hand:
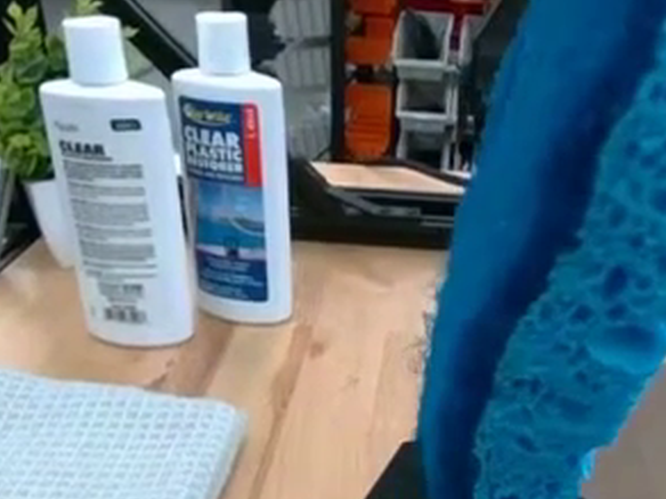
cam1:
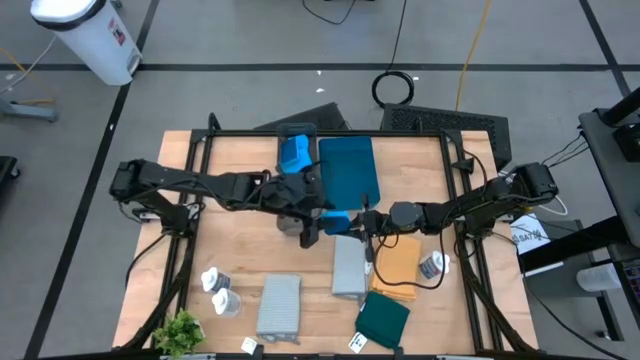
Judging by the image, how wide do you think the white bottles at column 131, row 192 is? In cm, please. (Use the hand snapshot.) 6.4 cm.
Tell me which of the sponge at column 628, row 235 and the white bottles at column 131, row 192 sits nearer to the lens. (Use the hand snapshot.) The sponge.
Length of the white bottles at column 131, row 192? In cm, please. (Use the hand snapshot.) 17.8 cm.
